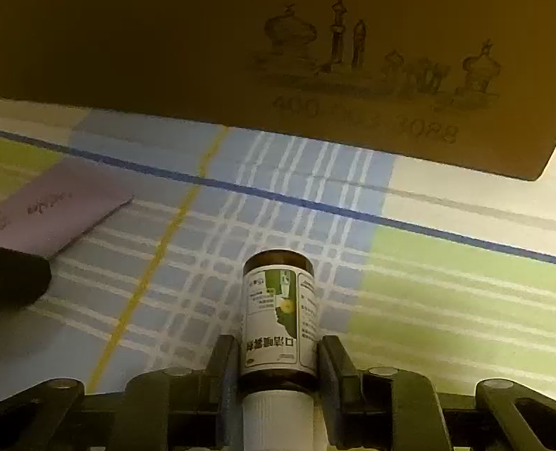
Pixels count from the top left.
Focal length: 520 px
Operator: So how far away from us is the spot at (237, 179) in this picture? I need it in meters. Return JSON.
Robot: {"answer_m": 0.214}
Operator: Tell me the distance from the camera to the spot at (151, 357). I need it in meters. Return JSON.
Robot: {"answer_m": 0.170}
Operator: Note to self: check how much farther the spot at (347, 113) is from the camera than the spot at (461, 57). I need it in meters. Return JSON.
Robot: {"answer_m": 0.038}
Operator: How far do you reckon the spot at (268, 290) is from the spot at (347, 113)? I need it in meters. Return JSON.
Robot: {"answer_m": 0.096}
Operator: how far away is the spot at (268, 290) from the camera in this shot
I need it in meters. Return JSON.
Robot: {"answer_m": 0.141}
